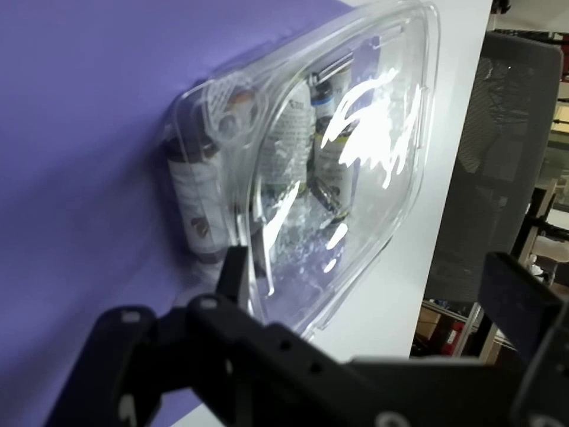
how far away is the lid near (367, 198) from the purple mat near (24, 147)
Report lengths in cm. A rough figure will do. Don't use digits. -> Nineteen centimetres.
Is the lid near (367, 198) more remote from the camera than the purple mat near (24, 147)? -> Yes.
Distance of point (320, 194) from camera < 60 centimetres? -> Yes.
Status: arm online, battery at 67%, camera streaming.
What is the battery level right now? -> 67%
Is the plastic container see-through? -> Yes, the container is clear and the bottles inside can be seen.
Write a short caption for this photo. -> Small bottles in a clear plastic container
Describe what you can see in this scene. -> A clear plastic container holding several small labelled bottles sits on a purple surface with a white area beside it. Black gripper parts are visible along the bottom, and a dark grey mesh panel, possibly a chair back, is on the right with a cluttered background behind it.
